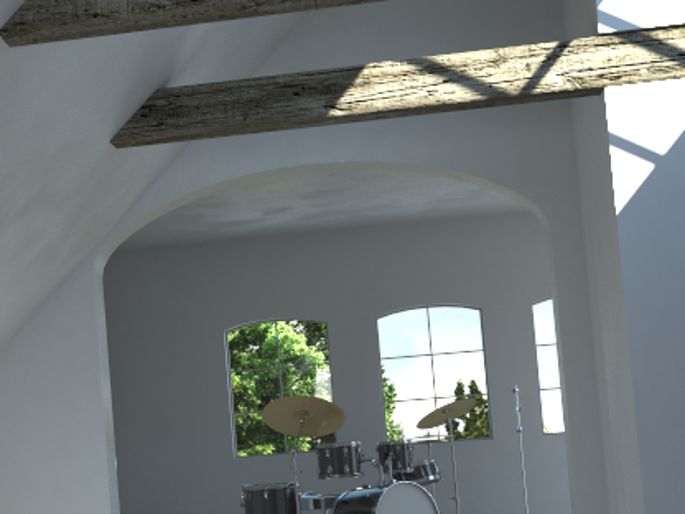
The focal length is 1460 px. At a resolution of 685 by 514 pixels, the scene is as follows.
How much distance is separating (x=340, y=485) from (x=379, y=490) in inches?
91.9

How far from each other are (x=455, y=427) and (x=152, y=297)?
3.02 meters

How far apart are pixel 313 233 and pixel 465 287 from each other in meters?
1.46

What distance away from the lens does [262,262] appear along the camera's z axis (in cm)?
1352

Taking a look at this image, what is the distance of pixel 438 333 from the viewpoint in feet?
44.2

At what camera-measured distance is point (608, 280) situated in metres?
7.39

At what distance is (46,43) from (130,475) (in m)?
8.26

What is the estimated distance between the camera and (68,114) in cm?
639

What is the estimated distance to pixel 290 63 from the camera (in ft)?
27.7

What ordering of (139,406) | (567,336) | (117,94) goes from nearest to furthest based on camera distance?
(117,94) < (567,336) < (139,406)

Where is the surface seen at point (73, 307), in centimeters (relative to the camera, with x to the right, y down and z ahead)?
(-155, 28, 832)

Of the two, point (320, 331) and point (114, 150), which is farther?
point (320, 331)

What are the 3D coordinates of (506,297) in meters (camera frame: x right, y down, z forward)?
(1.45, 0.37, 13.38)

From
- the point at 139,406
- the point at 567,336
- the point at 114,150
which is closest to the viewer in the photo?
the point at 114,150

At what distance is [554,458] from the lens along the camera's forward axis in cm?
1319

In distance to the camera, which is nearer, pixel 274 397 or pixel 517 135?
pixel 517 135

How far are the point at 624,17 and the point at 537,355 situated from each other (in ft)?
21.8

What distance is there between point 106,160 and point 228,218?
4886mm

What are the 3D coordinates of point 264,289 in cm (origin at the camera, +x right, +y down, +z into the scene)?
(-72, 30, 1349)

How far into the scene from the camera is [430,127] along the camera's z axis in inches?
329

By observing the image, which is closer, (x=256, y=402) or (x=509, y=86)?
(x=509, y=86)

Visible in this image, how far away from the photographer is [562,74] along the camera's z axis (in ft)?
23.2

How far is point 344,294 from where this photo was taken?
13.4 metres
